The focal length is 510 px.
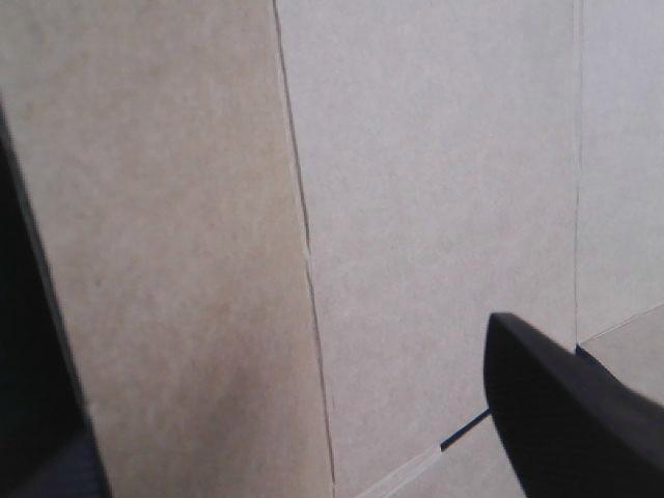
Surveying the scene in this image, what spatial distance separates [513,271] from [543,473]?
171mm

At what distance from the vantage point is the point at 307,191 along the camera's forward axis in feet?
0.562

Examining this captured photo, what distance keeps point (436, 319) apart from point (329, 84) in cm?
11.2

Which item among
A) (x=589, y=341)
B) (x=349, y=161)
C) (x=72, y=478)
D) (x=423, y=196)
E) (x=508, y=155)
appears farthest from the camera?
(x=589, y=341)

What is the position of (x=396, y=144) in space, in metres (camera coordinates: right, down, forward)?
(0.026, -0.030, 0.194)

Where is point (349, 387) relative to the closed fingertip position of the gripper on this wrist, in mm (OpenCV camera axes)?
(6, 31, 77)

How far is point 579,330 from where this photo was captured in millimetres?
307

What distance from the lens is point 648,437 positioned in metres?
0.069

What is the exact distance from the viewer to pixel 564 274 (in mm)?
286

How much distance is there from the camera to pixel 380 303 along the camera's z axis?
20.1cm

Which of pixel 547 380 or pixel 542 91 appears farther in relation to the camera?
pixel 542 91

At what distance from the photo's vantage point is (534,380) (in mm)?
94

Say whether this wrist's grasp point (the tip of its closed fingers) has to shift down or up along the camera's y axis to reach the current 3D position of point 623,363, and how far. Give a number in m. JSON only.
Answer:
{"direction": "down", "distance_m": 0.063}

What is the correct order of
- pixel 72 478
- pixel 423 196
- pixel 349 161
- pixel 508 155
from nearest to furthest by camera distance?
pixel 72 478
pixel 349 161
pixel 423 196
pixel 508 155

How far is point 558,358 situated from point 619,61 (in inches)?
10.10

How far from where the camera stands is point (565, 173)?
0.271m

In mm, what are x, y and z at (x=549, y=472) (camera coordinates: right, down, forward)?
(39, 44, 91)

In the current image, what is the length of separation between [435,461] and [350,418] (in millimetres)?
65

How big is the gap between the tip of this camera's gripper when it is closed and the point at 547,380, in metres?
0.048

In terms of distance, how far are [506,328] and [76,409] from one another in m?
0.081

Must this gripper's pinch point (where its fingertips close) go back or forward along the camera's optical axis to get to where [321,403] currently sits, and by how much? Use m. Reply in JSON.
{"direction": "forward", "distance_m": 0.069}

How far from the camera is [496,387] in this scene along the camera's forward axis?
4.40 inches

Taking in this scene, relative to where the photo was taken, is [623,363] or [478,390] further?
[623,363]

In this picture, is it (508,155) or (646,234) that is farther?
(646,234)

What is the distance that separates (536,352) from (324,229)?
0.309 feet

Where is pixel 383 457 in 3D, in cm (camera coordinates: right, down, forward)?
(2.3, 9.8, 21.5)

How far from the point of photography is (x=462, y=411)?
0.804ft
